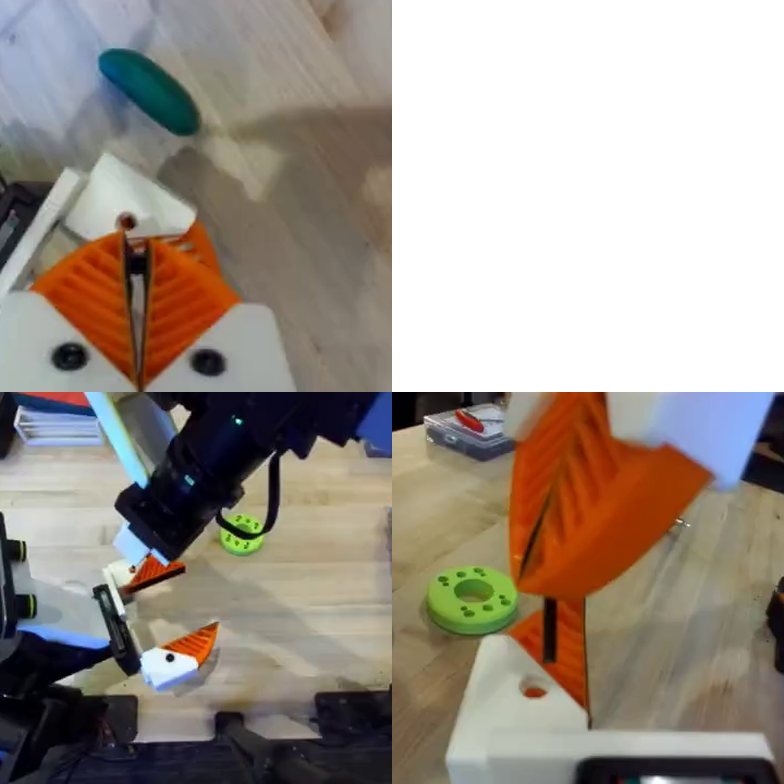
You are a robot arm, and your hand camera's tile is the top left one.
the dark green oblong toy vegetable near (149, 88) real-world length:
9.1 cm
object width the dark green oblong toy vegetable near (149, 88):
3.1 cm
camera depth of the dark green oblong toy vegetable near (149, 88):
35.6 cm
